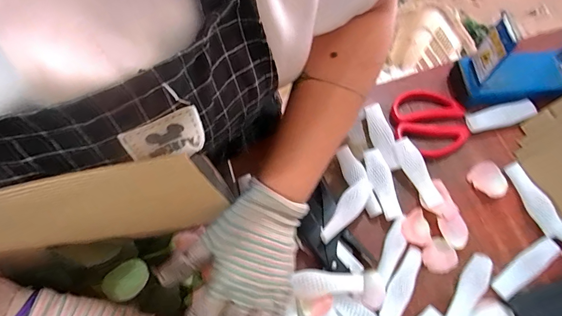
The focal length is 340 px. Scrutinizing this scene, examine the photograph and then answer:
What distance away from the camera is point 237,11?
19.2 cm

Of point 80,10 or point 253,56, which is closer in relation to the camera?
point 80,10

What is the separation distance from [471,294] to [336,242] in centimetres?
15.8

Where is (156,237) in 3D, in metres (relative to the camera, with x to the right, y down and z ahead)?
(-0.128, 0.082, 0.356)

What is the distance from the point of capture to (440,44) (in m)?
1.171

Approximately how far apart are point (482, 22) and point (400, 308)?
61.49 inches

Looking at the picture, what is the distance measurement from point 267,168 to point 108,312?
0.595 ft

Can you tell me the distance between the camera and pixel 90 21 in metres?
0.159

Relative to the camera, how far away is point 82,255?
0.296 metres

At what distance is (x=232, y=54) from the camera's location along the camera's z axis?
0.684 feet

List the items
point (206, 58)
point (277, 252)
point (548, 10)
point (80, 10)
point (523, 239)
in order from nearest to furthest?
point (80, 10) → point (206, 58) → point (277, 252) → point (523, 239) → point (548, 10)

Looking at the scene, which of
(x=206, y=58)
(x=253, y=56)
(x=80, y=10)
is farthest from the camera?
(x=253, y=56)

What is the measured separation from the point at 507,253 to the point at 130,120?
1.362ft

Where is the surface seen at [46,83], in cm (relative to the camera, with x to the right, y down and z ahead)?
(-9.8, -3.1, 14.9)

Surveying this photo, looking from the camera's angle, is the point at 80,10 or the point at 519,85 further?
the point at 519,85

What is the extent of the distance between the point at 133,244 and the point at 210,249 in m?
0.094

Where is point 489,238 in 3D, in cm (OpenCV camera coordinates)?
(24.8, 9.6, 39.7)

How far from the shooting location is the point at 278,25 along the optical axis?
0.703ft

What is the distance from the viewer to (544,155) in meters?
0.423

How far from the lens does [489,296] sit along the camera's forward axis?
0.366 meters

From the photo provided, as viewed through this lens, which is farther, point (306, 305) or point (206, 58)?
point (306, 305)

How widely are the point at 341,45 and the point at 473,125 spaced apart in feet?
0.844

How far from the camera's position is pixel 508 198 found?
1.332 ft
